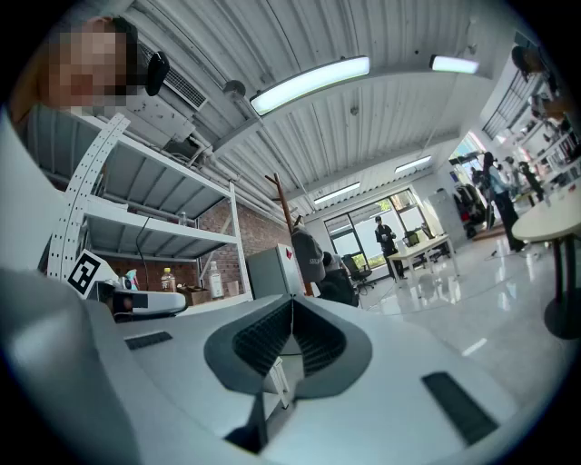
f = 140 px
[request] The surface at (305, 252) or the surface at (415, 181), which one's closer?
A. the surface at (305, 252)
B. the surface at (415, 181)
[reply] A
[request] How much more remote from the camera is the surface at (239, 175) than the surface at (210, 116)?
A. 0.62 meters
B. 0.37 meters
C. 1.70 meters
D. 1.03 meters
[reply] A
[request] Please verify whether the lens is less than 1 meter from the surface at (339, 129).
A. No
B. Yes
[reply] A
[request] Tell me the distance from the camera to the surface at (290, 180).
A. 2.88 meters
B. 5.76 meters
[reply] A
